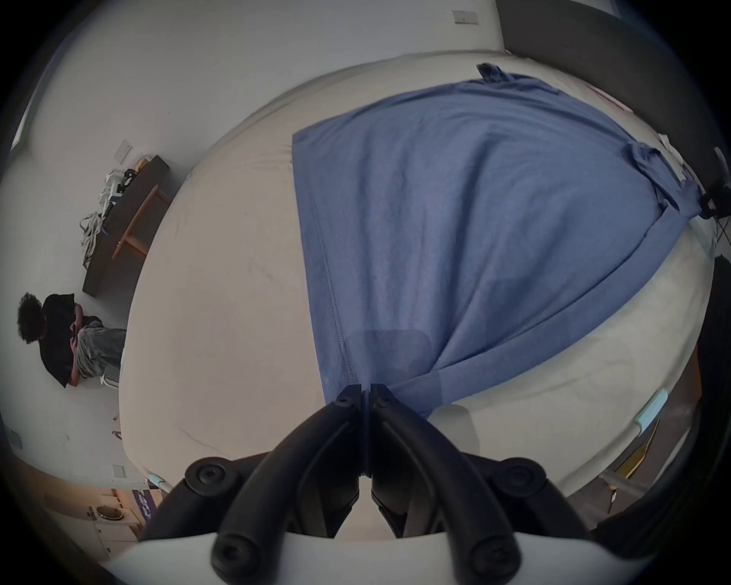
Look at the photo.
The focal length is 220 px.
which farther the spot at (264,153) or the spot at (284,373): The spot at (264,153).
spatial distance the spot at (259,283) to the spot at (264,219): 0.10 m.
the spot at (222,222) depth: 0.30 m.
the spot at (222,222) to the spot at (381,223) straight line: 0.29 m.
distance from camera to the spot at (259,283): 0.21 m.
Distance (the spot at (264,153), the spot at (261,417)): 0.50 m.
